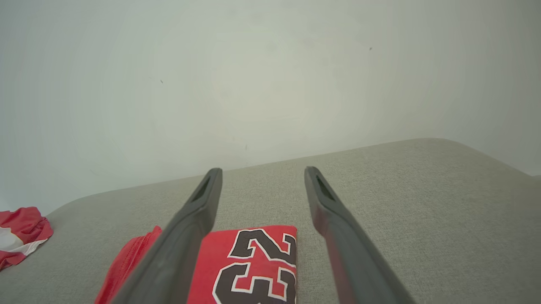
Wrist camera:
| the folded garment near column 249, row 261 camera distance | 21 centimeters. |
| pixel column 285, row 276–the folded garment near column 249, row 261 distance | 4 centimeters. |
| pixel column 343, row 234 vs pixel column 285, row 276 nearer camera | Pixel column 343, row 234. |
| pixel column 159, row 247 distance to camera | 6 centimeters. |
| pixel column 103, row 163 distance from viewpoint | 72 centimeters. |
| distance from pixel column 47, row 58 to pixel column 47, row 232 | 55 centimeters. |
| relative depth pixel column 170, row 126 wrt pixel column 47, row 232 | 24 centimeters. |
